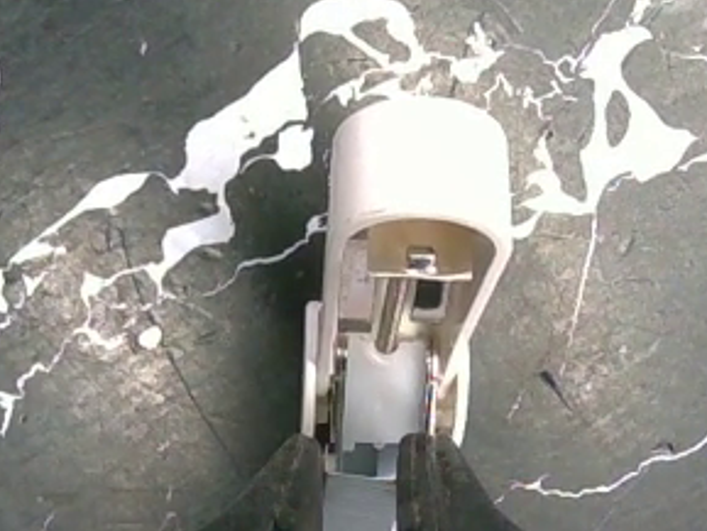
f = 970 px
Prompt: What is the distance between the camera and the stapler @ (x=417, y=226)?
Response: 0.11 m

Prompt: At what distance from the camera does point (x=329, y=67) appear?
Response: 0.17 m

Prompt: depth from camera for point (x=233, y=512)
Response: 0.11 m

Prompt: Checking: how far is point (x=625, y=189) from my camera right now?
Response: 0.18 m

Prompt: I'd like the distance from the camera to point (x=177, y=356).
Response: 0.18 m

